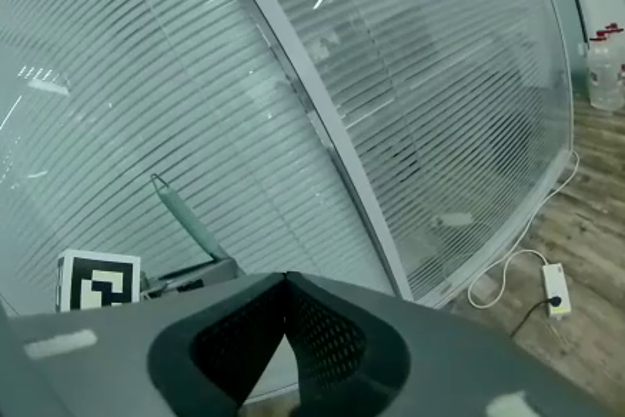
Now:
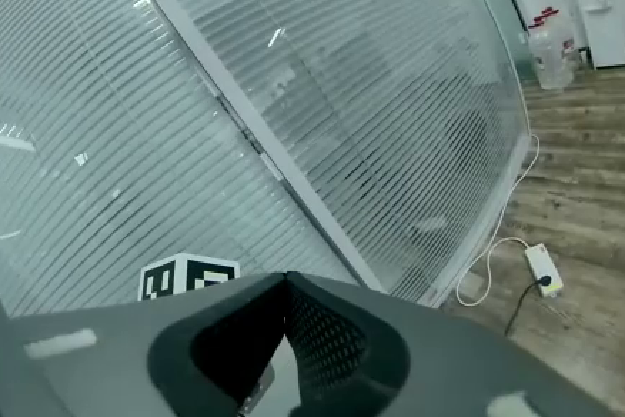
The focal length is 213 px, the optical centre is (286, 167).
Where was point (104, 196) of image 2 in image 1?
[142, 146]
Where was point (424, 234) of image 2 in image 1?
[447, 228]
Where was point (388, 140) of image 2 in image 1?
[437, 126]
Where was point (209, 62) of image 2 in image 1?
[272, 13]
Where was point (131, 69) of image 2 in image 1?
[185, 13]
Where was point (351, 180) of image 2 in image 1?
[395, 160]
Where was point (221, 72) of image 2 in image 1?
[284, 25]
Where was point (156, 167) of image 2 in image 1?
[202, 119]
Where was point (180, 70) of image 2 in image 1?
[239, 20]
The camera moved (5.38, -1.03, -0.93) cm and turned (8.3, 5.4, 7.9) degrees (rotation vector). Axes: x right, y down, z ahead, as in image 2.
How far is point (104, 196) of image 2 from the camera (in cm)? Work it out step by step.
Match in image 1: (142, 146)
Lens distortion: too large to triangulate
Depth by eye ≈ 34.3 cm
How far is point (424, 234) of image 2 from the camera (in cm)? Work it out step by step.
Match in image 1: (447, 228)
Lens distortion: too large to triangulate
Depth by eye ≈ 60.8 cm
